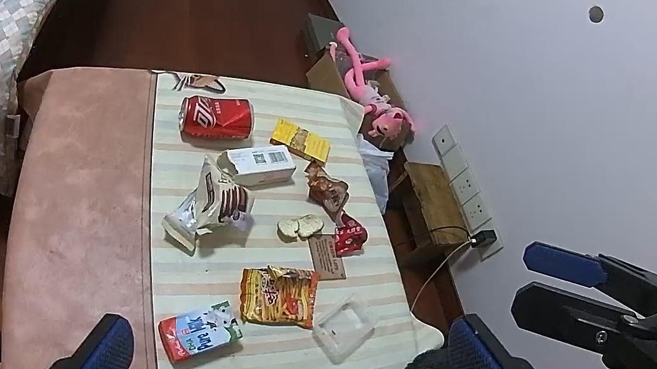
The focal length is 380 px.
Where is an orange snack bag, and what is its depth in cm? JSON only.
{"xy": [279, 297], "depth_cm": 47.7}
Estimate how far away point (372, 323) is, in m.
0.524
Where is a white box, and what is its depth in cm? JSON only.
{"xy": [259, 166], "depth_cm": 56.0}
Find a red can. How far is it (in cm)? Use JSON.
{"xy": [216, 117], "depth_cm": 55.4}
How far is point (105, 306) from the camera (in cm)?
40.9
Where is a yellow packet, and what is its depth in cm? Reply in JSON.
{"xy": [300, 139], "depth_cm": 64.4}
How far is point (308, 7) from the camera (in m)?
1.858
